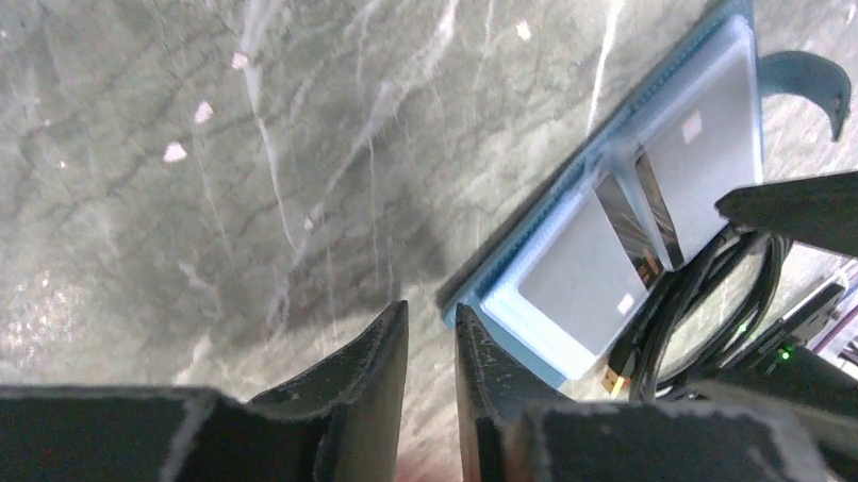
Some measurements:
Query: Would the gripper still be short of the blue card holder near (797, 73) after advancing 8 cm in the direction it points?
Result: yes
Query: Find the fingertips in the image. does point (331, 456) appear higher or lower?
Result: lower
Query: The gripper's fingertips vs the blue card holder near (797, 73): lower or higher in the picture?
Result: lower
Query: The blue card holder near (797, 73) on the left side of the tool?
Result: no
